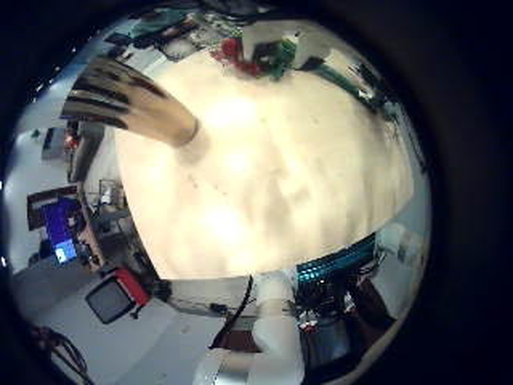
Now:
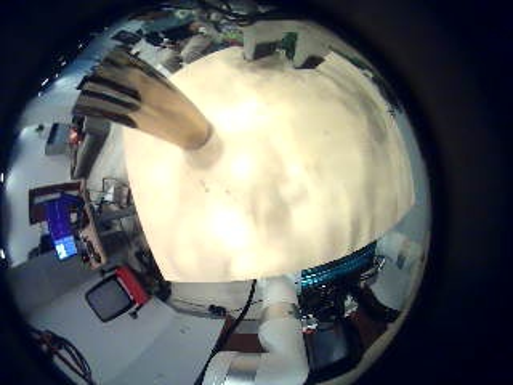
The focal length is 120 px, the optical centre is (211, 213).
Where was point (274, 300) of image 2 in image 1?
[269, 297]
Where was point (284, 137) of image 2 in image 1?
[274, 129]
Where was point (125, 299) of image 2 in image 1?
[126, 300]
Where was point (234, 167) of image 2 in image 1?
[224, 162]
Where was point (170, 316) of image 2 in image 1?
[171, 316]
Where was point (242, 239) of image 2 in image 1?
[235, 235]
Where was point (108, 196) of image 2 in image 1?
[105, 198]
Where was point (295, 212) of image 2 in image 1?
[288, 205]
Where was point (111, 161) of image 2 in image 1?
[107, 163]
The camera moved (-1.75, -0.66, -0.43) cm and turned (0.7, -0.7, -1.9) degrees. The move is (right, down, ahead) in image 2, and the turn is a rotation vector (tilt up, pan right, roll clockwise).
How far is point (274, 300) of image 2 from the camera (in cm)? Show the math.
In image 1: (269, 297)
Lens distortion: too large to triangulate
Estimated depth ≈ 22.3 cm
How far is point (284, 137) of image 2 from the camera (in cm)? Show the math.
In image 1: (274, 129)
Lens distortion: too large to triangulate
Estimated depth ≈ 21.3 cm
